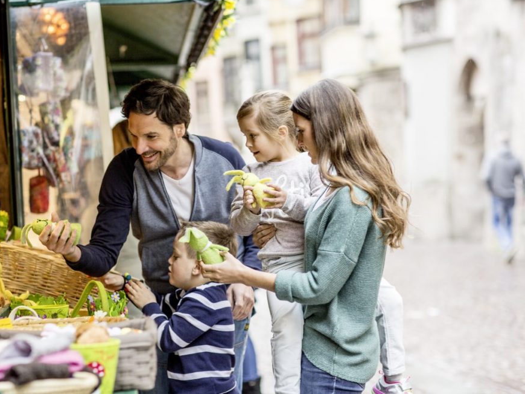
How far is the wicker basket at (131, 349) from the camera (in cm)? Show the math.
Endpoints: (136, 318), (141, 390)
Physical size: about 20.4 cm
Size in the image = sqrt((141 - 136)^2 + (390 - 318)^2) = 72 px
Focal length: about 770 px
Depth = focal length * physical size / size in the image = 770 * 20.4 / 72 = 218.2 cm
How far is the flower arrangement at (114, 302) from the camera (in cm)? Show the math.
Endpoints: (86, 303), (127, 303)
Physical size: about 17.0 cm
Size in the image = 127 - 86 = 41 px
Depth = focal length * physical size / size in the image = 770 * 17.0 / 41 = 319.3 cm
